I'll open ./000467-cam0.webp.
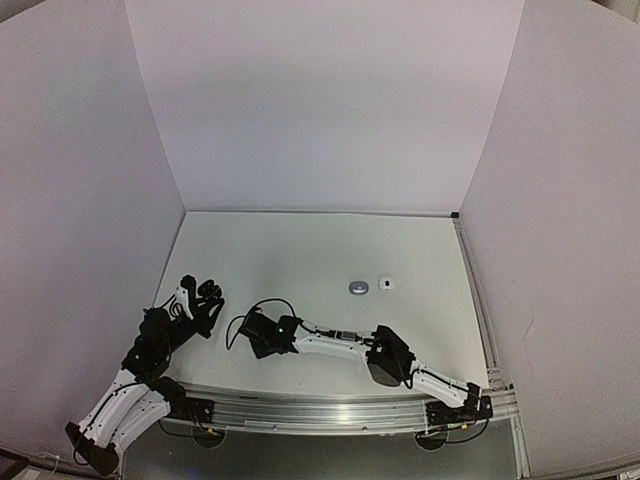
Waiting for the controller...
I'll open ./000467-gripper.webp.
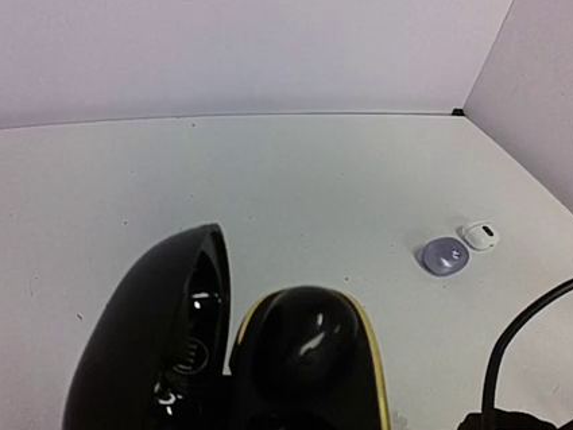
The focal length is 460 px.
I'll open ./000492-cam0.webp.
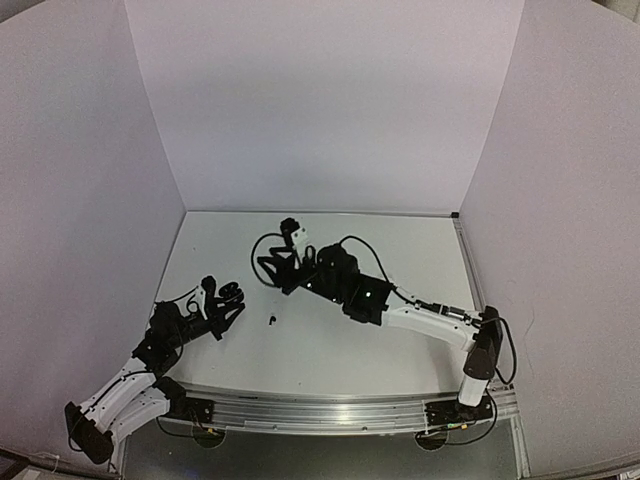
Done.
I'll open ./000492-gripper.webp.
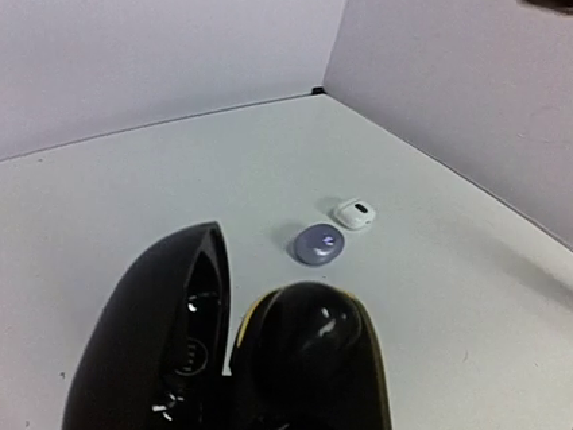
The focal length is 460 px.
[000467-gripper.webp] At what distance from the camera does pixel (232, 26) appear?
It's 24.2 inches away.
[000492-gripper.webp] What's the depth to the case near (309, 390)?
Roughly 2.7 inches.
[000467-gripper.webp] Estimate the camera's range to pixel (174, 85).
The camera is 25.3 inches from pixel (174, 85).
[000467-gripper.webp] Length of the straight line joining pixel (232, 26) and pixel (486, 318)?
It comes to 20.2 inches.
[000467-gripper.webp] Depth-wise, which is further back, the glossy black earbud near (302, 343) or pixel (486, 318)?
My answer is pixel (486, 318).
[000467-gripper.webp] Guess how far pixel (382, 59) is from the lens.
About 30.8 inches from the camera.
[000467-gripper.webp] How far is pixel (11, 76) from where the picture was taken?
It's roughly 20.1 inches from the lens.
